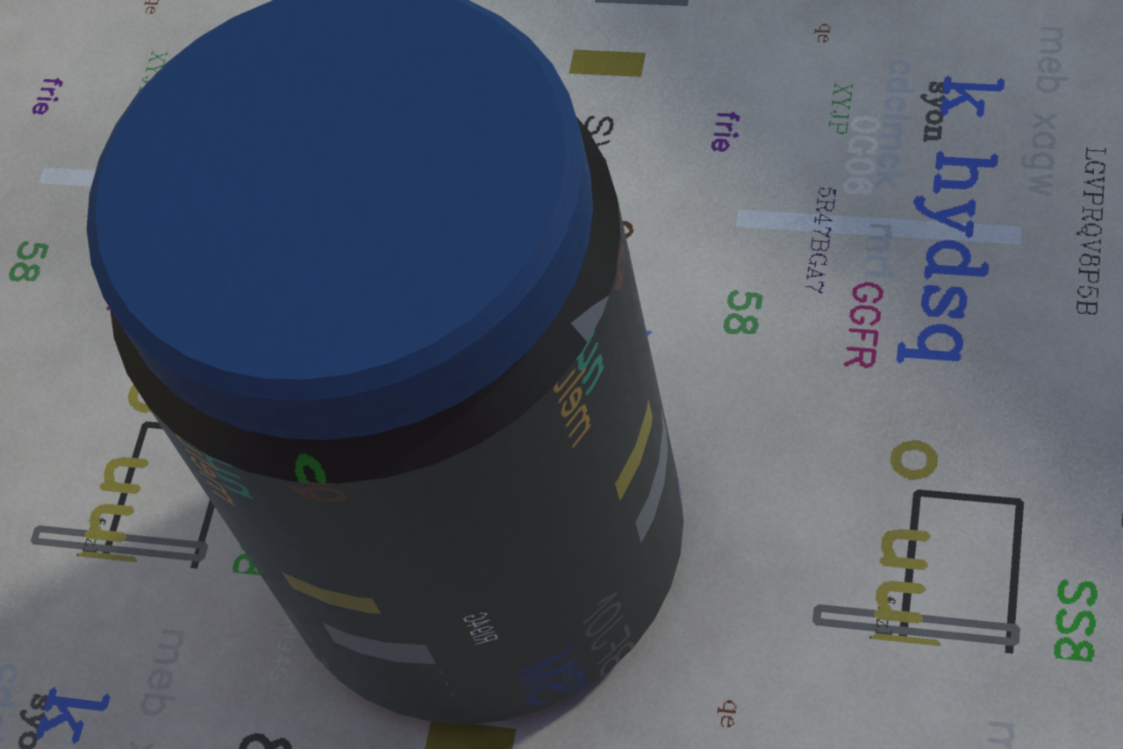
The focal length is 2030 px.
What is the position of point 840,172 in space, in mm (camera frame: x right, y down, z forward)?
(57, -41, 413)

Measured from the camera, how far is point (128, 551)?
39.3 centimetres

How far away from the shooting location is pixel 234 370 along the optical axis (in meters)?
0.27

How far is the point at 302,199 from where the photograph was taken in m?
0.28

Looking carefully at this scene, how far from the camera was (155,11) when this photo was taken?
0.46 meters

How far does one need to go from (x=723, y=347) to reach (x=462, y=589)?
0.343ft

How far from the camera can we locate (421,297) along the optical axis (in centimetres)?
26.6

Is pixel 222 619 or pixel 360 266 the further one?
pixel 222 619

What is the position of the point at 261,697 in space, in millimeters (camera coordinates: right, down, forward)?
(-55, 60, 374)

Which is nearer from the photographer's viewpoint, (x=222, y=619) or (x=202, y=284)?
(x=202, y=284)

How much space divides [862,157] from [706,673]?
4.55 inches

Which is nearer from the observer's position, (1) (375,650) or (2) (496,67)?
(2) (496,67)

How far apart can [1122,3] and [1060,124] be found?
34 mm

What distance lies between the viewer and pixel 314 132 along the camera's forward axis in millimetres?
283

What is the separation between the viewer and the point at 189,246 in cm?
27.6

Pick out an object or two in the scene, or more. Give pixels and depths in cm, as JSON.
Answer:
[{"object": "jar", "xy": [398, 345], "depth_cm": 26.3}]

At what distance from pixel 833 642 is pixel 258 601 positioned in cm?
10.8

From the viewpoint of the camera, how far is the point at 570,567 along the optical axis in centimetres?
32.1
